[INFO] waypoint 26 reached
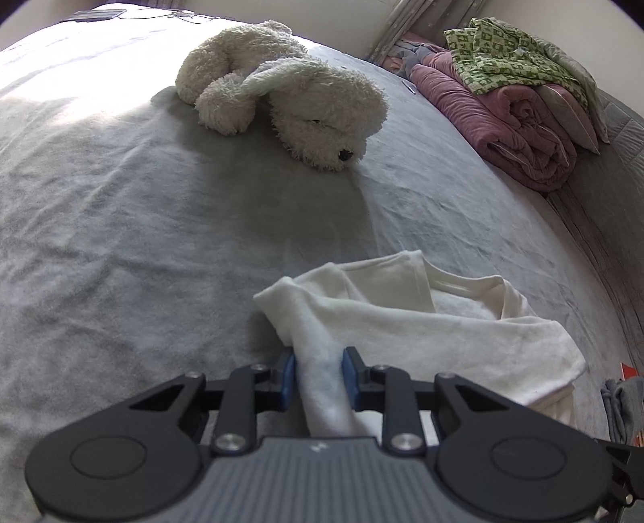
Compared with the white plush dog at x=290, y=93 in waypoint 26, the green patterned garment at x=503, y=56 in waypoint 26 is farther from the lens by 0.429m.
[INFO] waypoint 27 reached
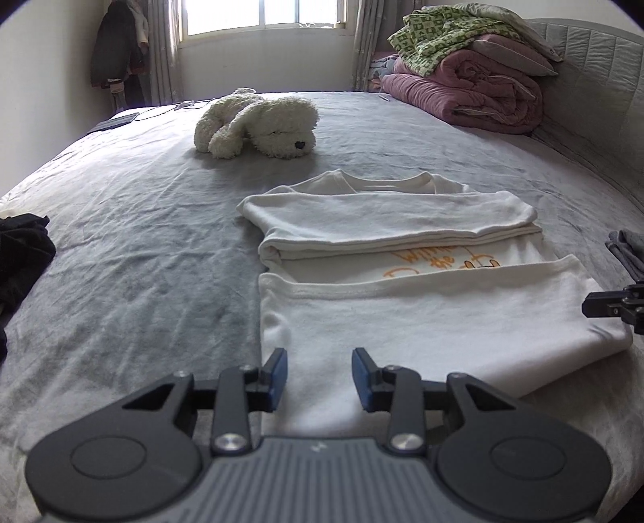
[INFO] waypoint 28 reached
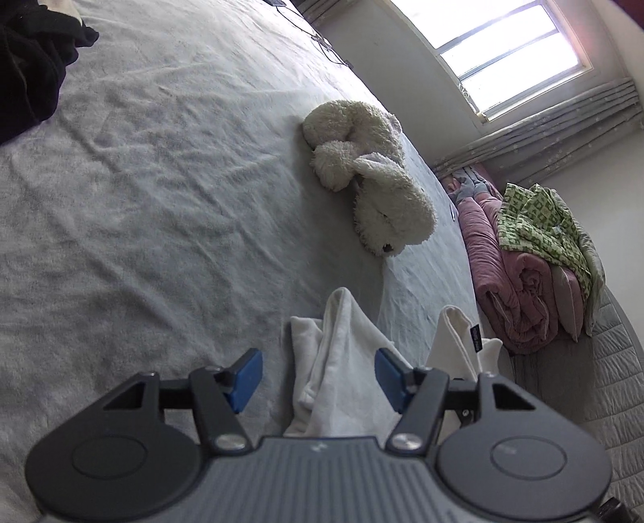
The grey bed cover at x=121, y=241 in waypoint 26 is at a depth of 0.163m.
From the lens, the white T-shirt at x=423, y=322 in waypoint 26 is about 0.207m away.
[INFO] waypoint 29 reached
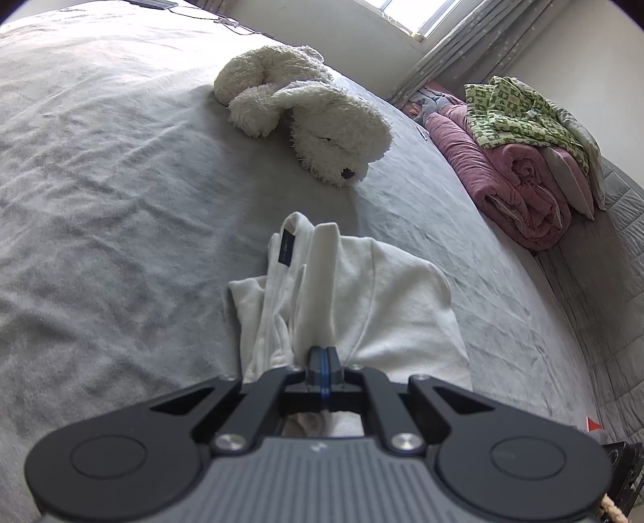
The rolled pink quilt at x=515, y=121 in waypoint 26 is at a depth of 0.696m.
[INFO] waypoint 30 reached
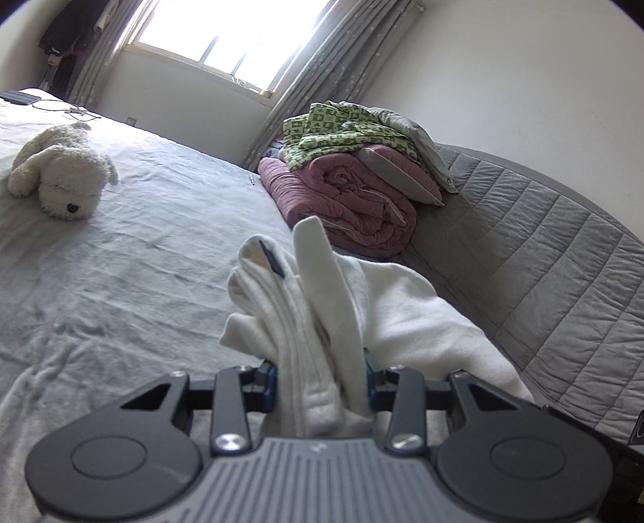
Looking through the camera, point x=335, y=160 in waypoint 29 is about 0.340m away.
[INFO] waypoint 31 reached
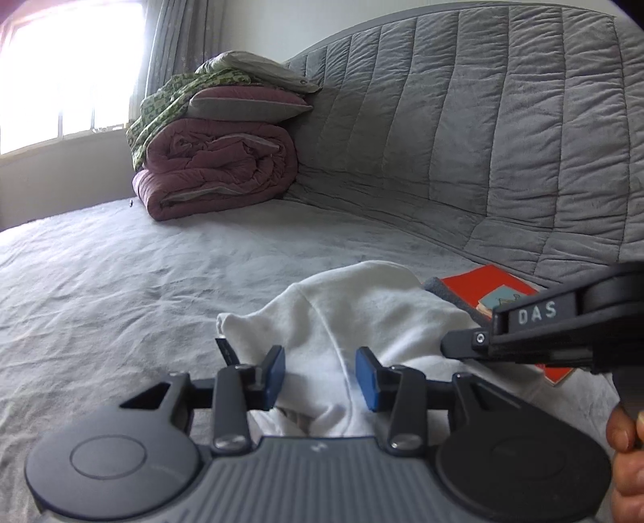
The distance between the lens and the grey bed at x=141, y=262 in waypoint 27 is 0.273m.
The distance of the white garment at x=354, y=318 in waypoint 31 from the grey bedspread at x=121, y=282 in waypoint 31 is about 0.386m.
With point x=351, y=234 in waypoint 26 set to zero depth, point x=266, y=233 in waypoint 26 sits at -0.042m.
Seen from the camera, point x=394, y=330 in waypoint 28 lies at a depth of 0.399m.
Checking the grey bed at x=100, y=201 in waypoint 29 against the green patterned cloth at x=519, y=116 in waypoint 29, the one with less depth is the grey bed.
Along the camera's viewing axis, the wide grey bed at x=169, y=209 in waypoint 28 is 0.200m out.
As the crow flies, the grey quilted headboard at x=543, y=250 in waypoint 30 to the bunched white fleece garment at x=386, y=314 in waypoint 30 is 0.900m.
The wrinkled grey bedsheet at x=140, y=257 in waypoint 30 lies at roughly 0.397m from the camera.
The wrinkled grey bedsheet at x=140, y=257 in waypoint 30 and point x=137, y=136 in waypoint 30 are 0.955m apart.
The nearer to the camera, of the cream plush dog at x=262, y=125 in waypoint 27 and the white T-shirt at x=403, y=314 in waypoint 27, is the white T-shirt.
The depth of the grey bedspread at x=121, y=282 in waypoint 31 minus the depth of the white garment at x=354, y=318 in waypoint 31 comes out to 0.206m.
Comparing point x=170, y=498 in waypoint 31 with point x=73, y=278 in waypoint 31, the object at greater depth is point x=73, y=278 in waypoint 31.
